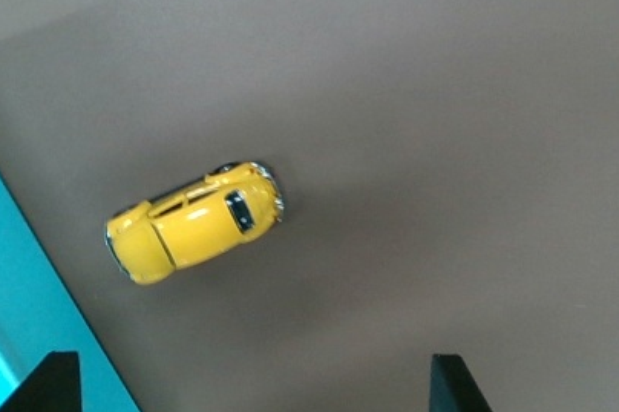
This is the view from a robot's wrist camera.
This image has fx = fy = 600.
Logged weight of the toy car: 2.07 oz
Along the approach axis only, how far from the fingertips to the car near 193,222? Measure in millimeters.
Answer: 179 mm
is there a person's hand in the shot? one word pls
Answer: No
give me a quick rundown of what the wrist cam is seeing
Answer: A yellow toy Beetle-style car sits on a plain grey surface, left of centre. There's a bright turquoise area with a straight edge in the lower left. Two dark gripper tips poke in along the bottom.
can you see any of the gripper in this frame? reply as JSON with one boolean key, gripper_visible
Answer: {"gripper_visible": true}
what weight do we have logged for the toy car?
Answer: 2.07 oz
